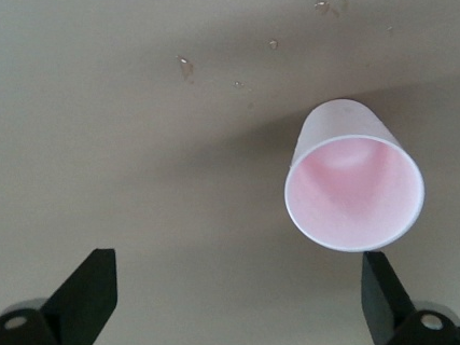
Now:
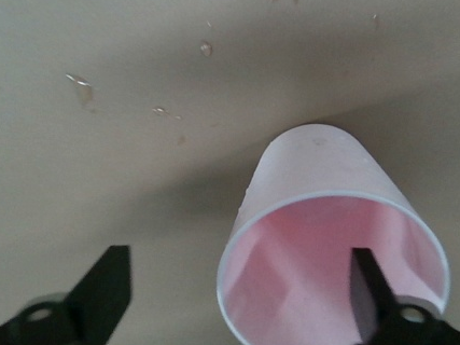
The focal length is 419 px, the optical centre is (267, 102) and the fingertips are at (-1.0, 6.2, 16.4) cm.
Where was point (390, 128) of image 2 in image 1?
[397, 106]
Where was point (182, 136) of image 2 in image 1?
[251, 103]
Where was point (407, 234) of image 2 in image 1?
[398, 165]
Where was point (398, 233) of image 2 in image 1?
[392, 164]
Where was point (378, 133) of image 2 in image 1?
[389, 108]
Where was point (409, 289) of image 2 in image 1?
[395, 200]
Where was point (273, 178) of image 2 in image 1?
[316, 129]
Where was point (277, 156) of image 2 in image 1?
[318, 117]
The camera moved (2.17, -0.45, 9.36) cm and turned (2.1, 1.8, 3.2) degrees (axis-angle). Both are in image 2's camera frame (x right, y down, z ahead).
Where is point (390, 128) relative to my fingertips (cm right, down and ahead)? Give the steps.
In image 1: (397, 106)
Lens distortion: small, but the parallax is too slight for a reliable depth
Depth ≈ 20.6 cm
Right of the camera = (x − centre x) × depth ÷ focal length = (390 − 267) × 20.6 ÷ 419 = 6.0 cm
Down from the camera = (y − centre y) × depth ÷ focal length = (128 − 102) × 20.6 ÷ 419 = 1.3 cm
From the fingertips = (right, down, depth) − fingertips = (6.0, 1.3, 20.6) − (-1.0, 6.2, 16.4) = (7.0, -4.9, 4.2) cm
Between the fingers? no
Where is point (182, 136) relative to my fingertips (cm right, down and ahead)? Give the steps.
In image 1: (251, 103)
Lens distortion: small
Without the rotation = (251, 103) rotated by (-2.1, -1.8, -3.2) degrees = (238, 120)
Parallax in x = 238 − 182 = 56 px
Pixels from centre = 238 − 267 = -29 px
Depth = (focal length × move right − pixels from centre × move ahead) ÷ parallax = (419 × 2.17 − (-29) × 9.36) ÷ 56 = (909.23 − (-271.44)) ÷ 56 = 1180.67 ÷ 56 = 21.1 cm
Right of the camera = (x − centre x) × depth ÷ focal length = (182 − 267) × 21.1 ÷ 419 = -4.3 cm
Down from the camera = (y − centre y) × depth ÷ focal length = (136 − 102) × 21.1 ÷ 419 = 1.7 cm
From the fingertips = (right, down, depth) − fingertips = (-4.3, 1.7, 21.1) − (-1.0, 6.2, 16.4) = (-3.3, -4.5, 4.7) cm
Between the fingers? no
